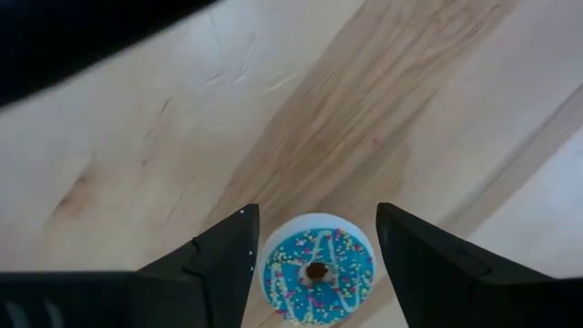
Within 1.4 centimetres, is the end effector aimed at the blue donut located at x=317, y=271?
no

